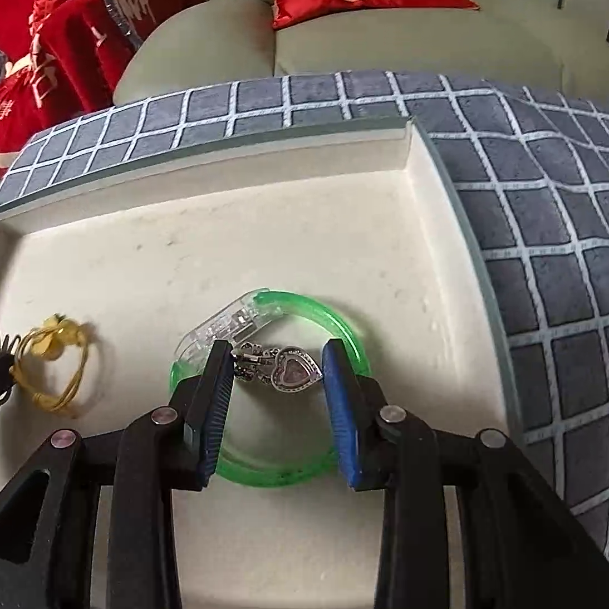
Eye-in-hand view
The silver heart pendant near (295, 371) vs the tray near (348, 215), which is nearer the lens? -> The silver heart pendant is closest.
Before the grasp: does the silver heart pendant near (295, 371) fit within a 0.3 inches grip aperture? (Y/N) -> N
